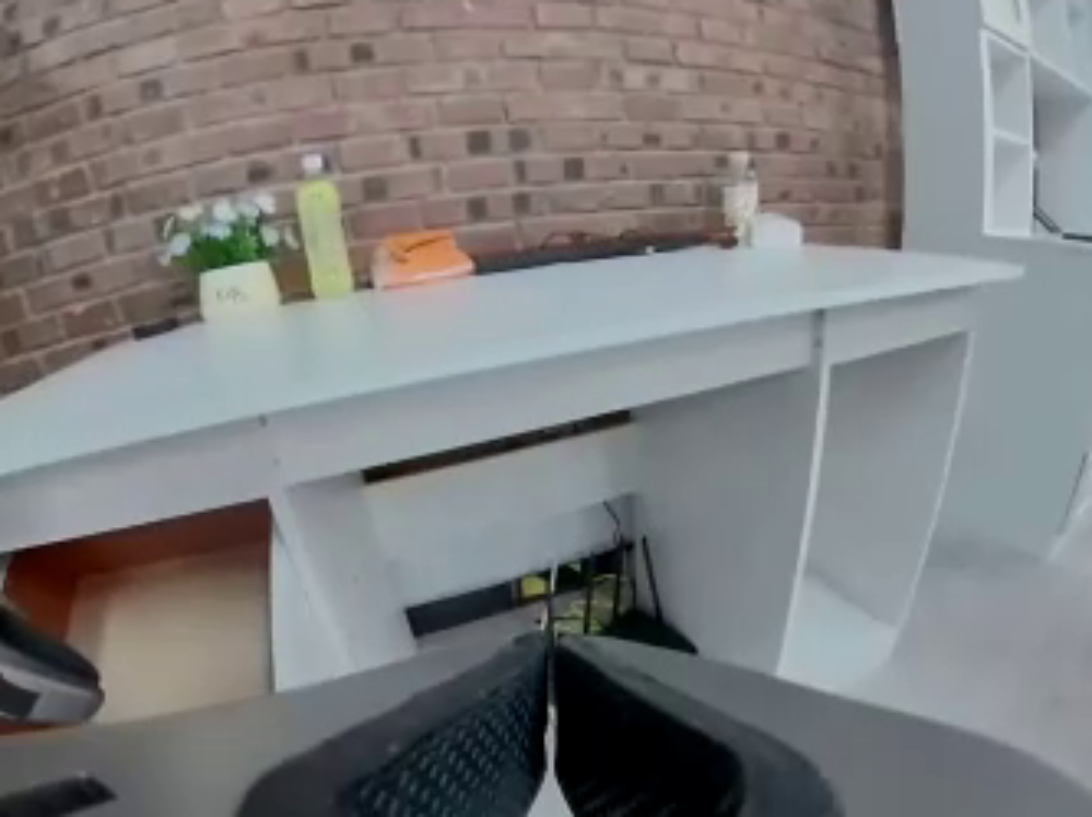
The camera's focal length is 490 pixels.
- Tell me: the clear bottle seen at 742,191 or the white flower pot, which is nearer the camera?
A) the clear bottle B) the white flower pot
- B)
